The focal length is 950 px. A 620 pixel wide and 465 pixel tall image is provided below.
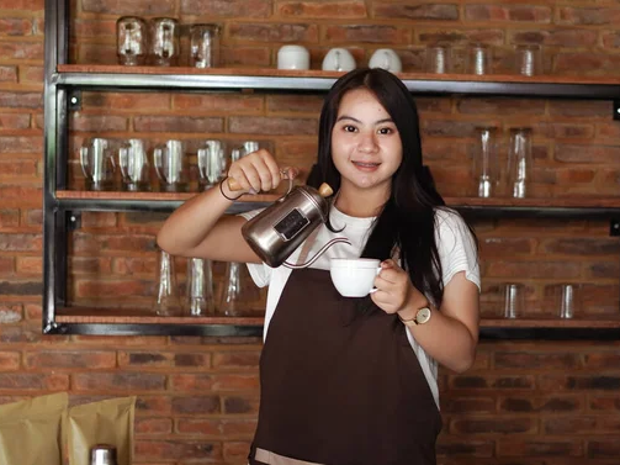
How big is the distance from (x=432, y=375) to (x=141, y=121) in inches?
51.8

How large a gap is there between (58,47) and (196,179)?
0.52m

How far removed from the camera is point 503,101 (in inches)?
109

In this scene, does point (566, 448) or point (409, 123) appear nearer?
point (409, 123)

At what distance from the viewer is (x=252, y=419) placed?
2.75 metres

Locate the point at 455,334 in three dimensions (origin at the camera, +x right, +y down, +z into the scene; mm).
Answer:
(247, 174, 1610)

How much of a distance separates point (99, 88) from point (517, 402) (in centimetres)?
151

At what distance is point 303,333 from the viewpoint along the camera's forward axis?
175 cm

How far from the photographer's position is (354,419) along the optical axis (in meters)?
1.71

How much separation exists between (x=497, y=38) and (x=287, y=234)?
143 cm

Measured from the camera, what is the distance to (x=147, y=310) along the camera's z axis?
2649 millimetres

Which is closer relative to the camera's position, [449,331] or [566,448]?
[449,331]

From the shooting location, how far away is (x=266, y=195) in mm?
2501

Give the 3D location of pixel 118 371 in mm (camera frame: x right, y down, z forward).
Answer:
(-548, 400, 2715)

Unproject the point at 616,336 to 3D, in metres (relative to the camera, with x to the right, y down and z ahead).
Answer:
(0.85, 0.29, 2.62)

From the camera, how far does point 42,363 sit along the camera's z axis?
269cm

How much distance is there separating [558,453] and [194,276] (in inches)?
47.8

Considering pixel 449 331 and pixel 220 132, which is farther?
pixel 220 132

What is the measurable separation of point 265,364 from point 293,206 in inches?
14.1

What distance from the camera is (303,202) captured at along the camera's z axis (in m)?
1.57

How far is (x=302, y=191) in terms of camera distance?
1.57 meters
